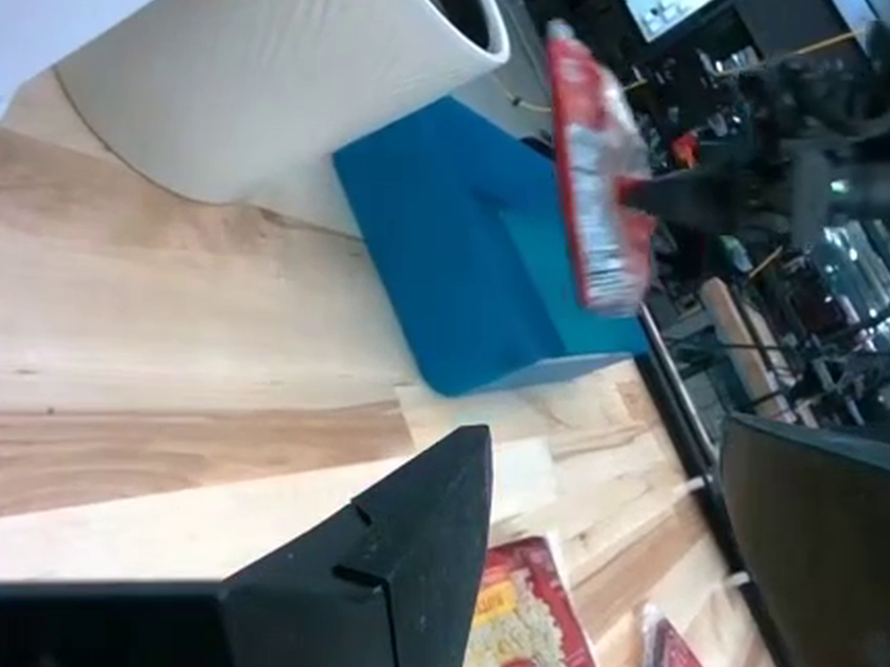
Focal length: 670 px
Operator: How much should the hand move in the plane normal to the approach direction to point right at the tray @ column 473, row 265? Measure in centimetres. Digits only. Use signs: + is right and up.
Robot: [-4.5, -3.0]
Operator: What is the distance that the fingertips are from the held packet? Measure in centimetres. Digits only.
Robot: 32.0
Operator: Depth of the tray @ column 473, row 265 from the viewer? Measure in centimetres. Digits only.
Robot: 34.5
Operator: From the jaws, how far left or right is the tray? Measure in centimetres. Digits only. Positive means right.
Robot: -4.5
